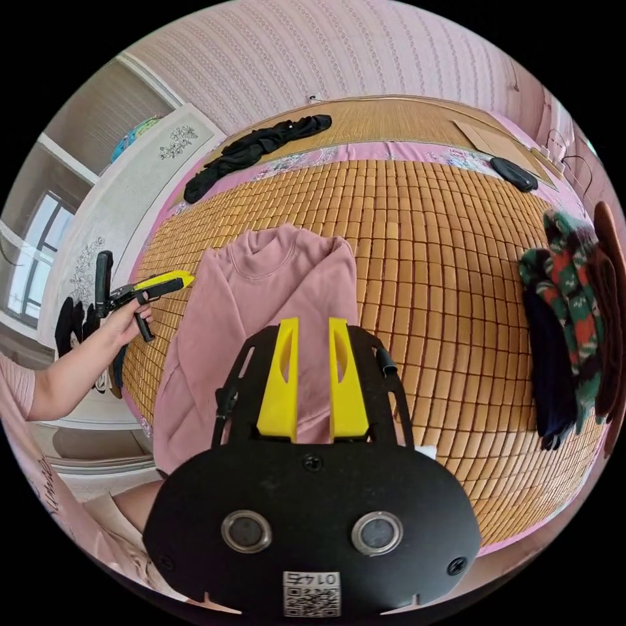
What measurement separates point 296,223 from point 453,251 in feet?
0.97

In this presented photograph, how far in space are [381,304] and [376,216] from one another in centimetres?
16.4

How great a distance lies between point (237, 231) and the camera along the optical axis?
415 mm

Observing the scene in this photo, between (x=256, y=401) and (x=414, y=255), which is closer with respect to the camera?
(x=256, y=401)

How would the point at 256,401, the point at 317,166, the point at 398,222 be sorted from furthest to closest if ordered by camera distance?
the point at 317,166 → the point at 398,222 → the point at 256,401

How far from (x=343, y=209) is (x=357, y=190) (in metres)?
0.07

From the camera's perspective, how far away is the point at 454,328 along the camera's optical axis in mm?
198

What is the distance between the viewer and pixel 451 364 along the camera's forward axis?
7.54 inches

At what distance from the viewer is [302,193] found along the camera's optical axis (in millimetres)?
368

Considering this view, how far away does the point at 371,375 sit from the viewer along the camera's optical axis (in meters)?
0.08

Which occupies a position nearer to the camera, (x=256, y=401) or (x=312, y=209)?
(x=256, y=401)

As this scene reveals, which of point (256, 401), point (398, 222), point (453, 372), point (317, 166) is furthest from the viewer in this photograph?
point (317, 166)

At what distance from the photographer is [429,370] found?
20.2 cm

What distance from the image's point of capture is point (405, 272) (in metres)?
0.24

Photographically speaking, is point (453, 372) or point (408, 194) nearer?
point (453, 372)

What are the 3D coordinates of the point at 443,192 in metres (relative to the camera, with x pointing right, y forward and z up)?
(0.248, 0.242, 0.241)

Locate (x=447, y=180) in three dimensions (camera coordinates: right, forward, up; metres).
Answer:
(0.274, 0.244, 0.285)

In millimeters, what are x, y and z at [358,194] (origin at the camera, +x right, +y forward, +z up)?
(89, 307, 248)

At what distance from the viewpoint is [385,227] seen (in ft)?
0.88

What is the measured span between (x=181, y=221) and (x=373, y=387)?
2.980ft

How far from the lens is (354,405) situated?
66 millimetres

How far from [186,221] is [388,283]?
78.7 centimetres

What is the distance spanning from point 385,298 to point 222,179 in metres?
0.80
